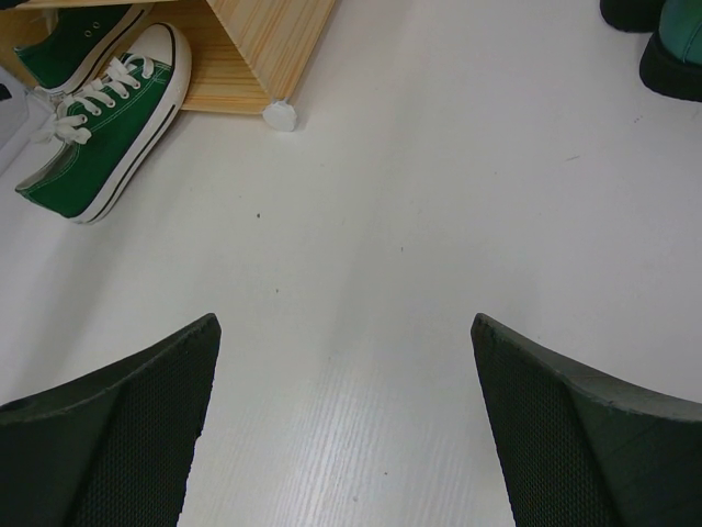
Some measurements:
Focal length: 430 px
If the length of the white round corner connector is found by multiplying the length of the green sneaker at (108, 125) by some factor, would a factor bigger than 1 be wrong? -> yes
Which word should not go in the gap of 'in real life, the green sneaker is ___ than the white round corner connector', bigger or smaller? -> smaller
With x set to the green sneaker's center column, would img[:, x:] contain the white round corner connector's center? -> yes
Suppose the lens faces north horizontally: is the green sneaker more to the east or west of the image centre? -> west
